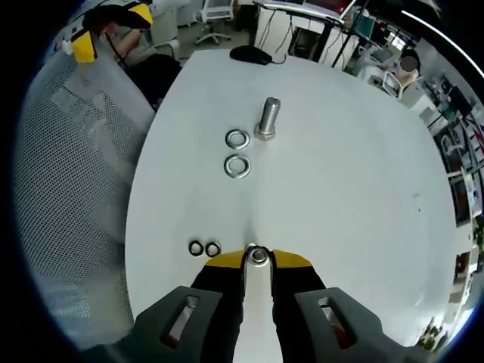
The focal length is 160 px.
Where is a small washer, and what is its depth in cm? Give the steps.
Pixel: (234, 132)
Endpoints: (225, 139), (249, 139)
Apparent size = 249 − 225 = 24 px
True size ≈ 3.5 cm
Depth = focal length × true size / apparent size = 160 × 3.5 / 24 = 23.3 cm
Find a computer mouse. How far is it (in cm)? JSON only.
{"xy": [246, 53], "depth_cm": 30.6}
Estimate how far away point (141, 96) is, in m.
0.202
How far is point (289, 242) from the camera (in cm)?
18.0
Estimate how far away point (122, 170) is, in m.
0.191
